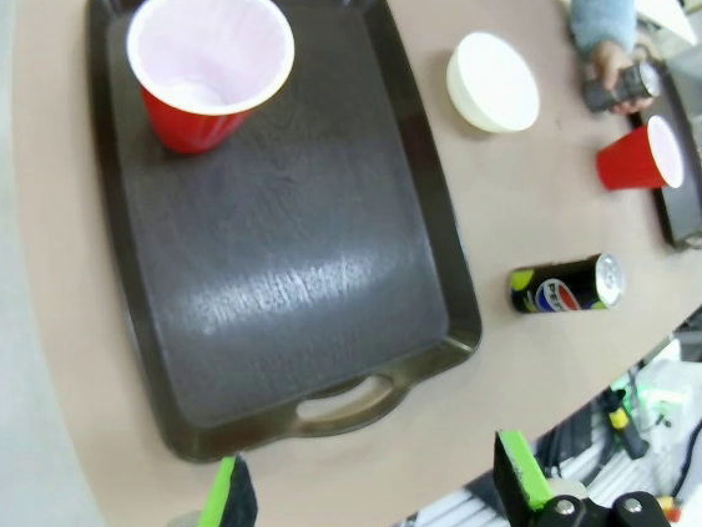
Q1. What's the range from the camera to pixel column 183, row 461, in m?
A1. 0.307 m

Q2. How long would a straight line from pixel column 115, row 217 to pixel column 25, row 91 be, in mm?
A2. 135 mm

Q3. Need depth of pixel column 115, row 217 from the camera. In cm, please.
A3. 29.9 cm

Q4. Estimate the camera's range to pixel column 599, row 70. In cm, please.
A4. 56.1 cm

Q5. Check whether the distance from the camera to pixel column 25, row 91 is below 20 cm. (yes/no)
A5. No

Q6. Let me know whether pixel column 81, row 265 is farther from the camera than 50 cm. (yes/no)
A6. No

